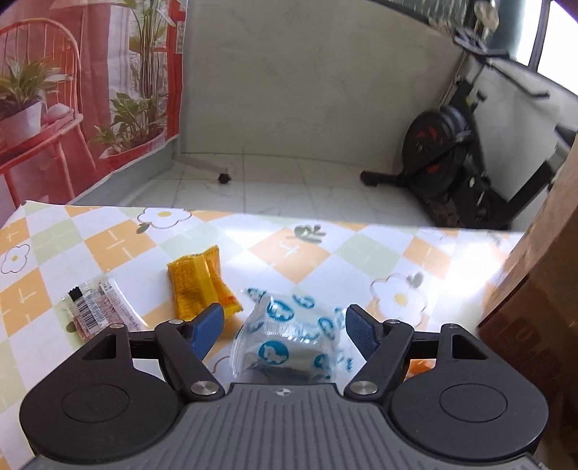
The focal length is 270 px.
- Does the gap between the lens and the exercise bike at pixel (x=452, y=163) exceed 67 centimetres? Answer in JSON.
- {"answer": true}
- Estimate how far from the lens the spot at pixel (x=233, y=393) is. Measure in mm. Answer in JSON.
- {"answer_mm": 58}
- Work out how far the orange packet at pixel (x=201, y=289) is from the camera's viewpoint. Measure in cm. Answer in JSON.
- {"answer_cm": 18.1}
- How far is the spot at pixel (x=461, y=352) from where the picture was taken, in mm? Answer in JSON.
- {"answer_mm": 73}
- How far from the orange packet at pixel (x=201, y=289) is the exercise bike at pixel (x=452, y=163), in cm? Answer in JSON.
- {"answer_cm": 119.7}
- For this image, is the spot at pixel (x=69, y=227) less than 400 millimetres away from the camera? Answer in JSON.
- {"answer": true}
